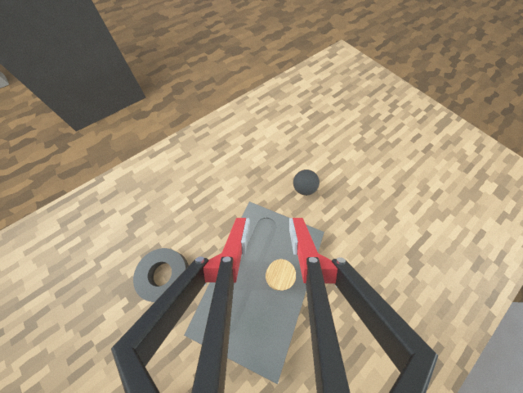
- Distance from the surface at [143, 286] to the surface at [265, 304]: 0.16m
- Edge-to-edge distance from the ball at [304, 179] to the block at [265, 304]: 0.05m
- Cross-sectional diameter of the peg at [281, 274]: 0.03m
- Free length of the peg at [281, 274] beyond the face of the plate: 0.04m
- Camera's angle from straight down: 24 degrees
